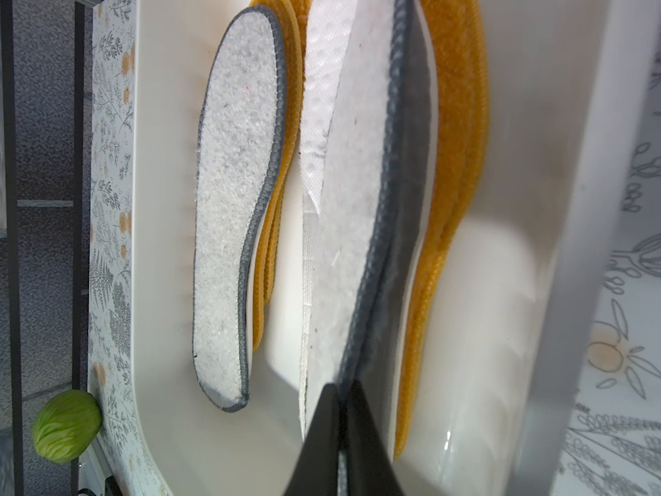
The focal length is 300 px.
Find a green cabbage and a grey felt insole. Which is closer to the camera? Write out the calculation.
Green cabbage: at (67, 424), depth ≈ 49.4 cm
Grey felt insole: at (245, 97), depth ≈ 18.7 cm
Depths: 18.7 < 49.4
Closer: grey felt insole
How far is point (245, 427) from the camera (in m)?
0.23
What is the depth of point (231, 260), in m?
0.20
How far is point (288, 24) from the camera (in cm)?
17.9
